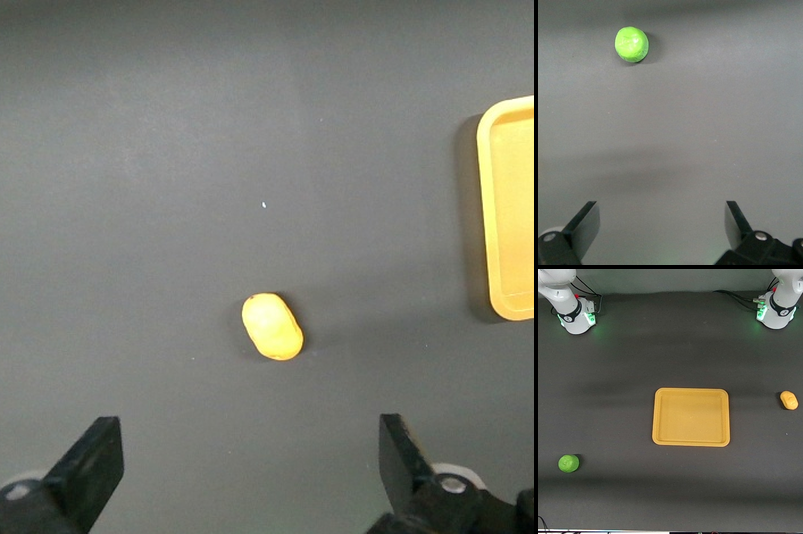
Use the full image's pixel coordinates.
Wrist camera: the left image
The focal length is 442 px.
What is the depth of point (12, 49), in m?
0.498
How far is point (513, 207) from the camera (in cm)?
53.5
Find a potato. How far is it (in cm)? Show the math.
Pixel: (273, 325)
Endpoints: (254, 293), (290, 359)
Apparent size = √((290 - 254)² + (359 - 293)²) = 75 px
Actual size ≈ 9.1 cm
Depth = focal length × actual size / apparent size = 442 × 9.1 / 75 = 53.6 cm
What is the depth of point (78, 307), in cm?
55.8
